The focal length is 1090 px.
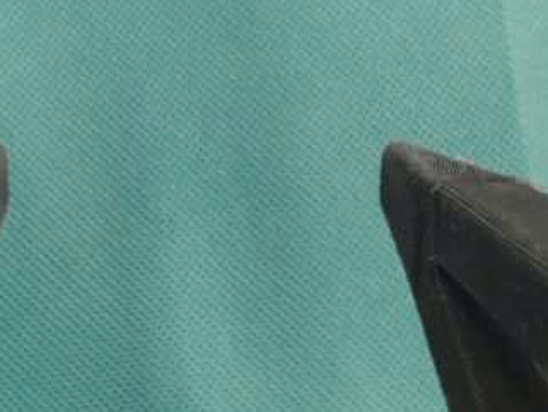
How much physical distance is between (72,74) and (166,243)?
1.57 inches

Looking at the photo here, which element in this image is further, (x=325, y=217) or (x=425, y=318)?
(x=325, y=217)

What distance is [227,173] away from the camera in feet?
0.72

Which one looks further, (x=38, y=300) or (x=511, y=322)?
(x=38, y=300)

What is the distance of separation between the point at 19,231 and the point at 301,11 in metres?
0.07

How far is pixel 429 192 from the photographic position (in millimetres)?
143

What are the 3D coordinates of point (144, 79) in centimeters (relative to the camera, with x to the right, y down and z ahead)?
(-2.6, -2.6, 22.0)

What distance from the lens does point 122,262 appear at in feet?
0.71

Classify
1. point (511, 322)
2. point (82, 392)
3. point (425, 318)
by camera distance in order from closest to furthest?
point (511, 322) < point (425, 318) < point (82, 392)

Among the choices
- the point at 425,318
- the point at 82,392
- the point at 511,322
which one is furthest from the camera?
the point at 82,392

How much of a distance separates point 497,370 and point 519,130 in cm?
9.5

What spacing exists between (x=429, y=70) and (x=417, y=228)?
80 millimetres

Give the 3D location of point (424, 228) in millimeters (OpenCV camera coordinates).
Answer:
(20, 3, 146)

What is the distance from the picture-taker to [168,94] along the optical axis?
0.22m

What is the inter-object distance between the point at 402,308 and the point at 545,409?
88mm

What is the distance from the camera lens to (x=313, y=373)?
0.22 m

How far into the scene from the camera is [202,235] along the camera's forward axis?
0.718 feet

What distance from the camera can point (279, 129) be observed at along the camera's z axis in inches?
8.69

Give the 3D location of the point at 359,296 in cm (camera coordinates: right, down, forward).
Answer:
(1.7, 1.8, 21.9)

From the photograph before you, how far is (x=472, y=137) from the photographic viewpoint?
222 mm

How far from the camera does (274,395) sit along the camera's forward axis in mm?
217

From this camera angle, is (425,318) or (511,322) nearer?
(511,322)

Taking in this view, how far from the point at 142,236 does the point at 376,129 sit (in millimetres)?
52
